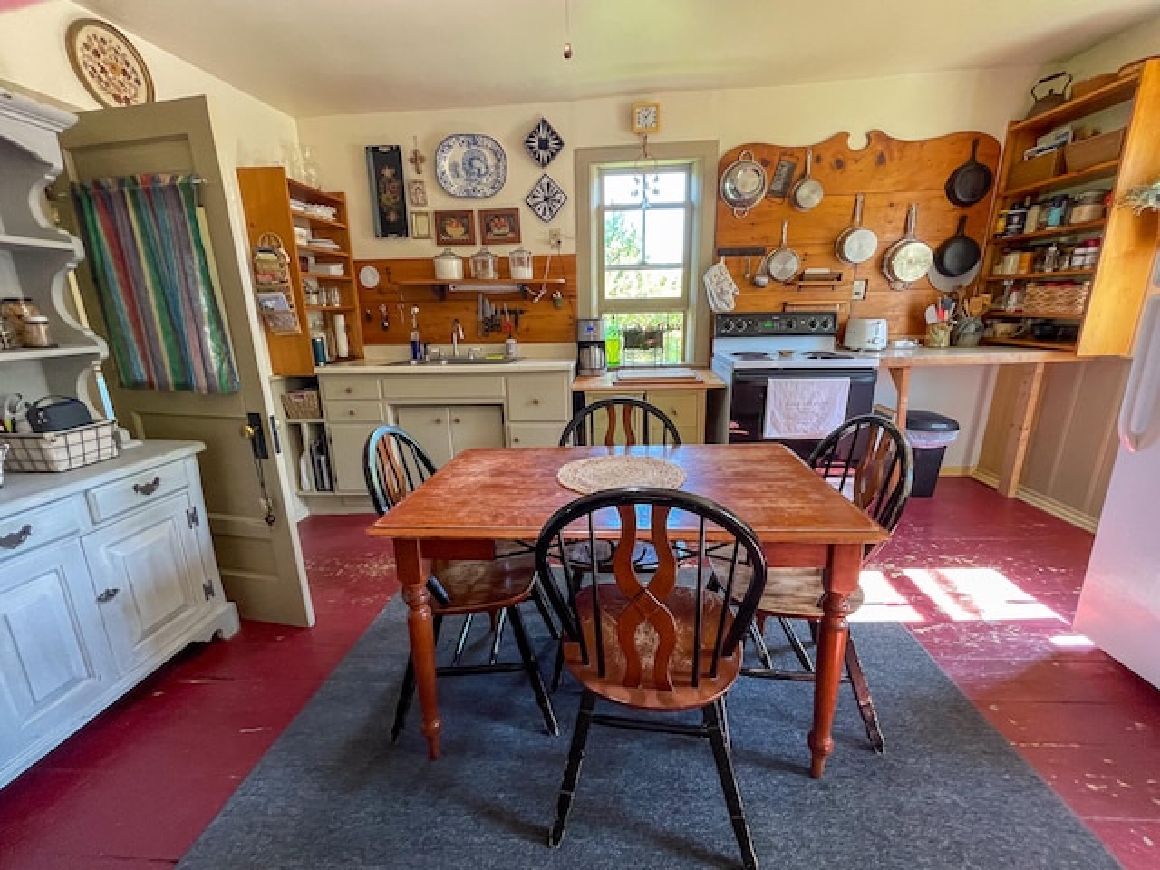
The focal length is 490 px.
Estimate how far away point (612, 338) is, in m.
3.582
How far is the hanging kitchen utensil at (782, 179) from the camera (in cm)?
312.7
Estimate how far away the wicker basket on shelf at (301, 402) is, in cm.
302.3
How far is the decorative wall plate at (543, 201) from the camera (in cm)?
326.0
